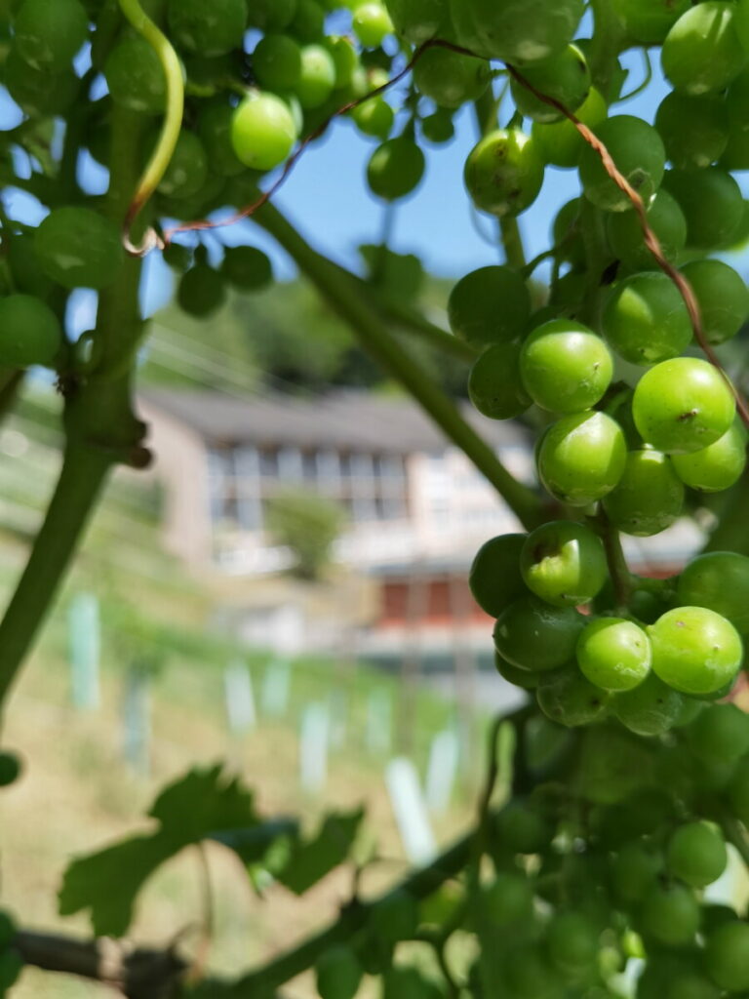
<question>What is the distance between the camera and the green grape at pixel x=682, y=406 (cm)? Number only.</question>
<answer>22.3</answer>
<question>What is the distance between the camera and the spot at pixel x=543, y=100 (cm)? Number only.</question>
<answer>22.5</answer>
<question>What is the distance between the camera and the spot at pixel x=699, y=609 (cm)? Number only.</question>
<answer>23.3</answer>
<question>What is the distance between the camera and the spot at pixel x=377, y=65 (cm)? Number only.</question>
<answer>28.7</answer>
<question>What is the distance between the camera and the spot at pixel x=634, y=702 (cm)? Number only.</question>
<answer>23.5</answer>
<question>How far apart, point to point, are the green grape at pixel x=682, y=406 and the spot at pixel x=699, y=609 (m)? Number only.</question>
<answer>0.030</answer>
